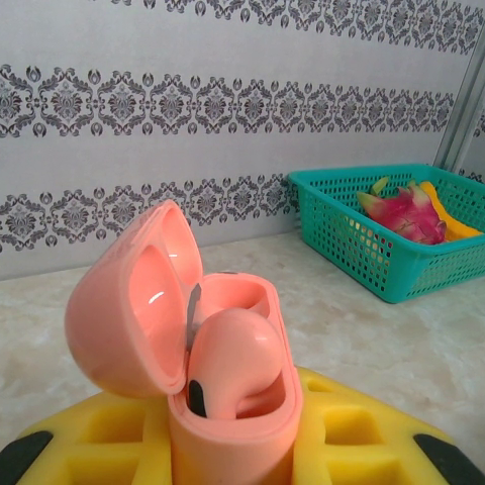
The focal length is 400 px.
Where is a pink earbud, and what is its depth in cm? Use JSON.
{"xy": [236, 353], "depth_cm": 6.0}
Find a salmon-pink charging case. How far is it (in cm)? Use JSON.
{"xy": [135, 307], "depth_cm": 6.0}
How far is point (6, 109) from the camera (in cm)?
39.7
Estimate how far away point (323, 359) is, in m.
0.41
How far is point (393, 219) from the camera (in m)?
0.56
